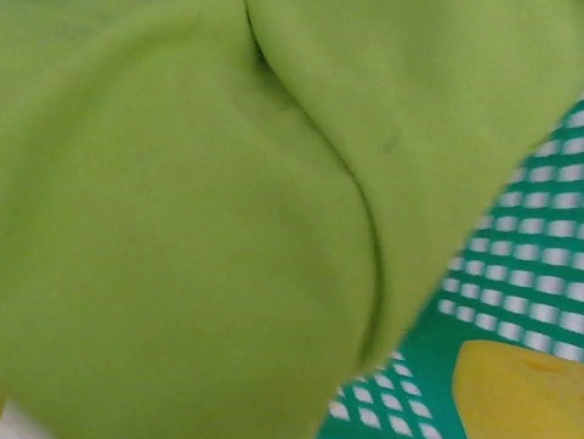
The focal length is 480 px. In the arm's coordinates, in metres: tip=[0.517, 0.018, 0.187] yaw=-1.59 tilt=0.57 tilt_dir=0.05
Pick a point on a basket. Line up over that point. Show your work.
Basket: at (533, 281)
Going straight down, the gripper lands at: (241, 288)
Gap right in the picture ≈ 0.111 m
Gap up in the picture ≈ 0.008 m
Picture right, in the arm's axes = (cos(yaw), sin(yaw)) = (cos(-1.59), sin(-1.59)) = (-0.019, -1.000)
Picture up, in the arm's axes = (-sin(yaw), cos(yaw)) = (1.000, -0.019)
Move = gap right × picture right + gap up × picture up = 0.111 × (-0.019, -1.000) + 0.008 × (1.000, -0.019) = (0.006, -0.111) m
Target = tip + move = (0.517, 0.018) + (0.006, -0.111) = (0.523, -0.093) m
Distance to move = √(0.006² + (-0.111)²) = 0.111 m
Lined up already (within 0.02 m)? 0.111 ≥ 0.02, so no
